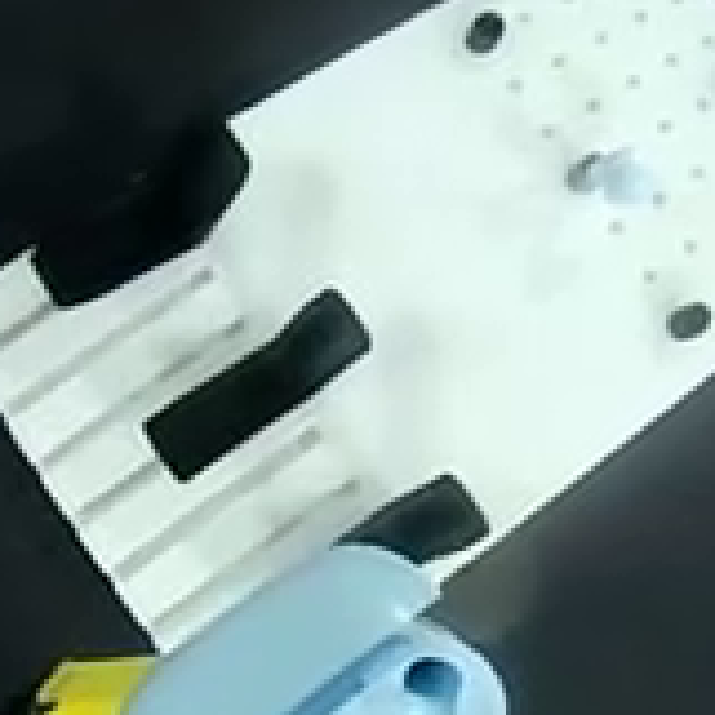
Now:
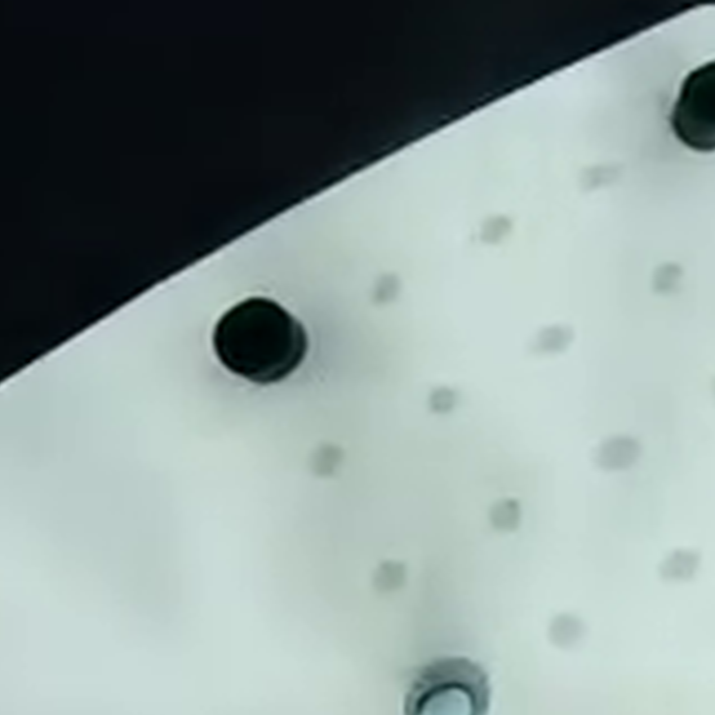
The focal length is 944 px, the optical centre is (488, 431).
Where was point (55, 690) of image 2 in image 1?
[392, 197]
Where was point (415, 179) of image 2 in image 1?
out of view
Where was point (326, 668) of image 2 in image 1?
[529, 171]
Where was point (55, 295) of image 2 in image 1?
[352, 22]
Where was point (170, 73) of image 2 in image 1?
out of view
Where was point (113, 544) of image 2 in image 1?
[417, 124]
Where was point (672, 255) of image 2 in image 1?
[641, 9]
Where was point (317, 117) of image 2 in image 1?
out of view
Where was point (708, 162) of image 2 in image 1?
out of view
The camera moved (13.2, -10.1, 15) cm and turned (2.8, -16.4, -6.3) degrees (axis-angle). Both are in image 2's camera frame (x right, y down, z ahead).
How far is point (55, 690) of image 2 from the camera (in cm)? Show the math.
Same point in image 1: (392, 197)
Lens distortion: too large to triangulate
Depth by eye ≈ 13.9 cm
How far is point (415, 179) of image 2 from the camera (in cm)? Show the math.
Same point in image 1: out of view, so can't triangulate
Depth by eye ≈ 14.6 cm
